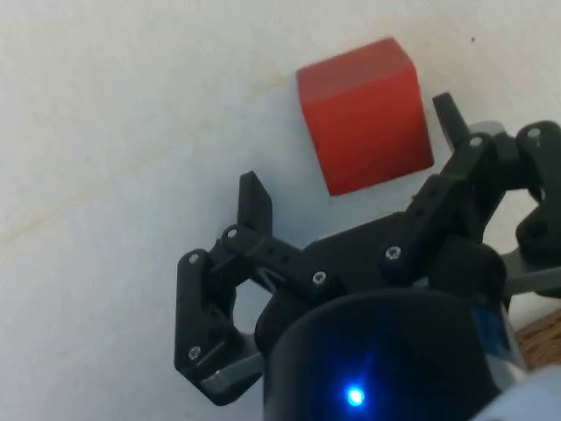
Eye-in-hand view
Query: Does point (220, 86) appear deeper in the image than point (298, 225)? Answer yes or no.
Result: No.
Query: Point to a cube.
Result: (366, 114)
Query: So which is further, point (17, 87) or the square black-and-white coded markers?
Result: I can't see the square black-and-white coded markers here.
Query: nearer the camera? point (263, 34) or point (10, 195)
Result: Point (263, 34).
